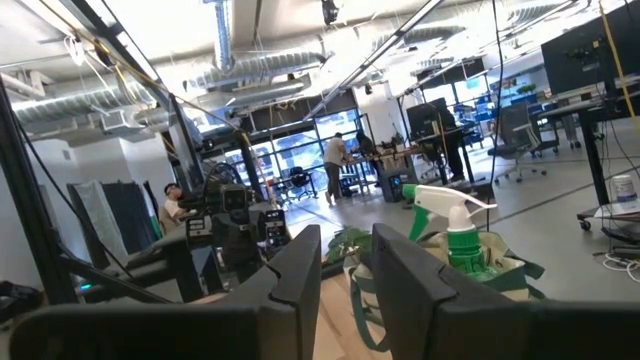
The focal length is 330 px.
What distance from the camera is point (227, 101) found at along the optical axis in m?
5.653

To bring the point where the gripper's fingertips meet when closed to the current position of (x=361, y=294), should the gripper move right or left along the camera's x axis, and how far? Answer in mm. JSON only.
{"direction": "right", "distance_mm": 40}

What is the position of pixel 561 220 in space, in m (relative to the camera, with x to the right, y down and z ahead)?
(2.144, 0.339, 2.818)

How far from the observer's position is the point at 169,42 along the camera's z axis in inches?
164.44

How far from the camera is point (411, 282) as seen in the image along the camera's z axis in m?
0.074

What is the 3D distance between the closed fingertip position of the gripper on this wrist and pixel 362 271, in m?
0.292

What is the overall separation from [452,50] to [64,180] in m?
6.887

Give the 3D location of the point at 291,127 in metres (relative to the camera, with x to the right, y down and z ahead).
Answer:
(-0.483, -1.018, 6.087)

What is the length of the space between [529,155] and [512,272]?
5.510m

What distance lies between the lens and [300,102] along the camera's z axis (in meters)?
6.101

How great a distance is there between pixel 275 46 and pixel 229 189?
464.0 cm

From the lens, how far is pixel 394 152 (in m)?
5.366

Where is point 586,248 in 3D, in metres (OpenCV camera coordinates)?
(1.865, 0.461, 2.222)

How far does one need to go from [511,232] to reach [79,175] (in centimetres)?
632.0

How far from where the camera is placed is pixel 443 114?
4.550 meters

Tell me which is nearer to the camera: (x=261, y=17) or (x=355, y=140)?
(x=261, y=17)

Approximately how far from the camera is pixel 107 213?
5.134m

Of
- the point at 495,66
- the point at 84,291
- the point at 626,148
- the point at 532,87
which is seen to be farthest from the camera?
the point at 495,66

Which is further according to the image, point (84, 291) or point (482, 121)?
point (482, 121)

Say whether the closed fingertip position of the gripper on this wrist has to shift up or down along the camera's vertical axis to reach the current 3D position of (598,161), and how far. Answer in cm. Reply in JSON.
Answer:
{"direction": "up", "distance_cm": 17.9}

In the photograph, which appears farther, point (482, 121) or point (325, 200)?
point (325, 200)

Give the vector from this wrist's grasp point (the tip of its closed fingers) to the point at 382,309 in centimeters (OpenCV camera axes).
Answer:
(0.9, 1.9, -1.4)

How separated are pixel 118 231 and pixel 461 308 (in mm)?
6064

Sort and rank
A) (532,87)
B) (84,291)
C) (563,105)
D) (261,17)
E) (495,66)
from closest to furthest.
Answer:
(84,291)
(563,105)
(261,17)
(532,87)
(495,66)

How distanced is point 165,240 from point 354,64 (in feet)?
15.717

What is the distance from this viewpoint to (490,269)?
307 millimetres

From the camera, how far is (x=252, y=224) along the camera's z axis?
58.1 cm
